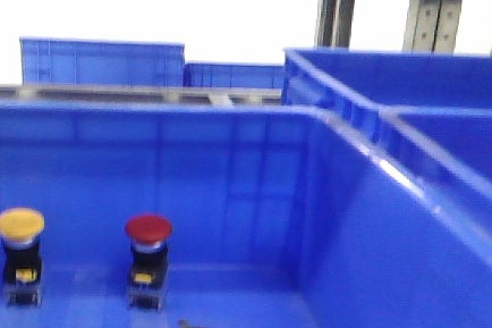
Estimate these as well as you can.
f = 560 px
> Could you work out the distance between the crate seen at x=51, y=60 and the blue box seen at x=373, y=324?
approximately 124.0 centimetres
